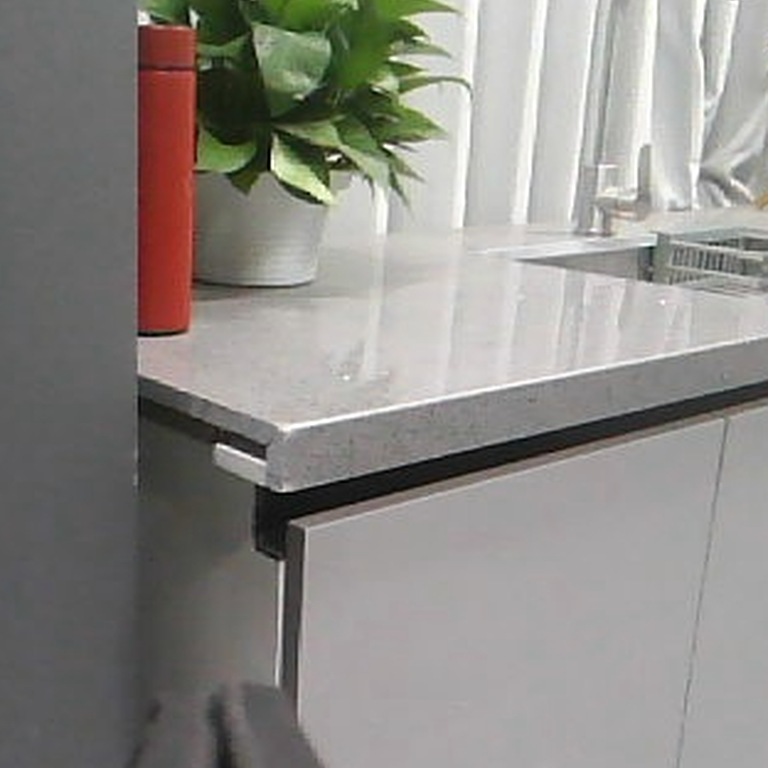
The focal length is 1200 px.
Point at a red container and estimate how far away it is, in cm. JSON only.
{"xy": [166, 247], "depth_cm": 94.4}
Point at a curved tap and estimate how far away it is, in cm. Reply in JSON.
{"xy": [596, 203], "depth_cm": 170.3}
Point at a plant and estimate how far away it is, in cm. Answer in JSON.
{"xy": [306, 80], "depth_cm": 105.8}
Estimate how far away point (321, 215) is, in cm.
121.7
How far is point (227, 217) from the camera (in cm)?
117.3
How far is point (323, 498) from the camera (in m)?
0.770
